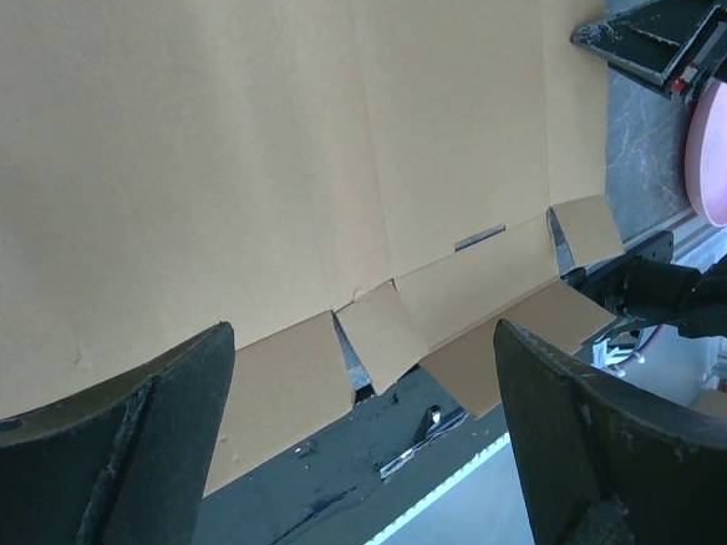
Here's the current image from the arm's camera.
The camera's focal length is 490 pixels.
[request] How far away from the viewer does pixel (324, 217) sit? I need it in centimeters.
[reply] 29.3 centimeters
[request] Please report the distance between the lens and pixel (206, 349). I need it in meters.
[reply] 0.122 meters
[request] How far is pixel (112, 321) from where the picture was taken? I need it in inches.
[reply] 9.2 inches
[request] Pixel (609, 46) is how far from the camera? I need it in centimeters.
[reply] 36.7 centimeters
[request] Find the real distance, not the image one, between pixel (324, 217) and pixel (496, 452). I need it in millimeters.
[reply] 290 millimeters
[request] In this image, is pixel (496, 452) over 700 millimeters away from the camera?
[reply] No
